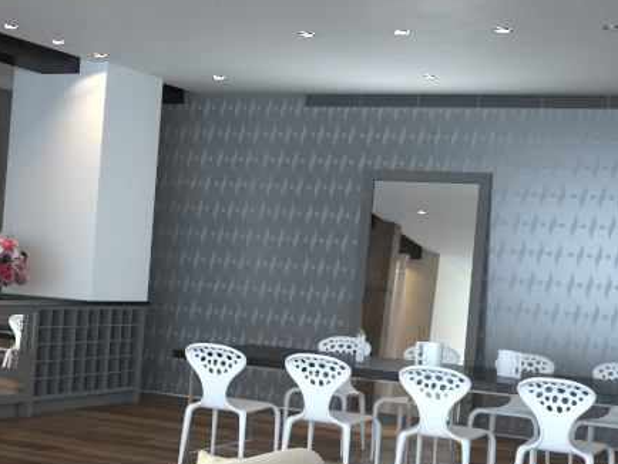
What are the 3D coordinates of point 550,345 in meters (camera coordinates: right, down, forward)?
(2.07, 0.97, 10.94)

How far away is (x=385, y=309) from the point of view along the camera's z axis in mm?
11442

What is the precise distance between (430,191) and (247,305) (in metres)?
2.14

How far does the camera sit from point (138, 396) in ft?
38.1

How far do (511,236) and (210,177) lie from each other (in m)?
3.09

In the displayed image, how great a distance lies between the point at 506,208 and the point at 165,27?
12.2 feet

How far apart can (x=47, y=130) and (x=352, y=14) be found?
12.7 ft

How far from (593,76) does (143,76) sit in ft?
13.0

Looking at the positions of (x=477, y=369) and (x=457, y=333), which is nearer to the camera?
(x=477, y=369)

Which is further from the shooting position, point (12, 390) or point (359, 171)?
point (359, 171)

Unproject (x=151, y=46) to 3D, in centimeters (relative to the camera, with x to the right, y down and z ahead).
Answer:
(-124, -146, 986)

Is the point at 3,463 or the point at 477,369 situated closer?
the point at 3,463

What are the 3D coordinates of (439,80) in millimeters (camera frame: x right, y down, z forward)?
(1097, -1280, 10673)

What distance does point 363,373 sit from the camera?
26.3ft

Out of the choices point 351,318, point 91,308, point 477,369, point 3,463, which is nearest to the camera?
point 3,463

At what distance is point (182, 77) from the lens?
37.6 feet

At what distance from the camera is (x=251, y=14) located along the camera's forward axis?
27.5ft

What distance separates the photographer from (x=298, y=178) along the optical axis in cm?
1200

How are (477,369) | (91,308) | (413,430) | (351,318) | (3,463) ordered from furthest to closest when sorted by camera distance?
1. (351,318)
2. (91,308)
3. (477,369)
4. (3,463)
5. (413,430)

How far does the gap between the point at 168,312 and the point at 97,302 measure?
68.5 inches

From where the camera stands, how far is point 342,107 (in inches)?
467

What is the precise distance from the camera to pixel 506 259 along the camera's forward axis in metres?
11.1

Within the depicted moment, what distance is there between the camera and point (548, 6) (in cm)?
756
